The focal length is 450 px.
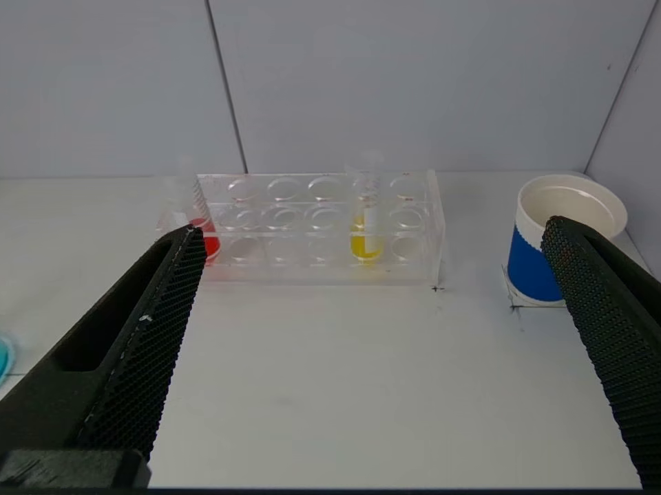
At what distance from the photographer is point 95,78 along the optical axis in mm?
462

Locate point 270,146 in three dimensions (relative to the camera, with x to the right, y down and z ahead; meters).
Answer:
(-0.068, -0.115, 0.511)

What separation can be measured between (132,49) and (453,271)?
374 millimetres

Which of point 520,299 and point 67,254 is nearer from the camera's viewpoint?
point 520,299

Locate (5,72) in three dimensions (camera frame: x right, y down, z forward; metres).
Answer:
(-0.331, -0.178, 0.461)

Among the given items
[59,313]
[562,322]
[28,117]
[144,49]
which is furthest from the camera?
[28,117]

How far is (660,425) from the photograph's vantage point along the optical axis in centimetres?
7.6

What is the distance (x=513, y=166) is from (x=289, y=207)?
0.916 feet

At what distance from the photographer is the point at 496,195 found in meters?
0.488

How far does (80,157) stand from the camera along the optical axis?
21.03 inches

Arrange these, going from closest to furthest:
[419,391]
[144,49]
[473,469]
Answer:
[473,469], [419,391], [144,49]

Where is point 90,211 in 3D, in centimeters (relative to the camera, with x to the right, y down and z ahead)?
(-26.9, -4.0, 50.7)

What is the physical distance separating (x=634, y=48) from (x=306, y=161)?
345 mm

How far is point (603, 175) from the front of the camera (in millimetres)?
480

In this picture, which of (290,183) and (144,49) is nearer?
(290,183)

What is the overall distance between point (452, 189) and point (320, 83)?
0.183 m

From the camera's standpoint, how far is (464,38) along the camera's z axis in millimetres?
418

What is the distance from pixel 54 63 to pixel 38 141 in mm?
110

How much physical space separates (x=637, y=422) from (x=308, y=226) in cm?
34.5

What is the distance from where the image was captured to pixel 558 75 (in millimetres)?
438

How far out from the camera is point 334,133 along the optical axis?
495mm

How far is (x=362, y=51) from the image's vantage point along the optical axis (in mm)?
430

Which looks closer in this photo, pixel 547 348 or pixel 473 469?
pixel 473 469
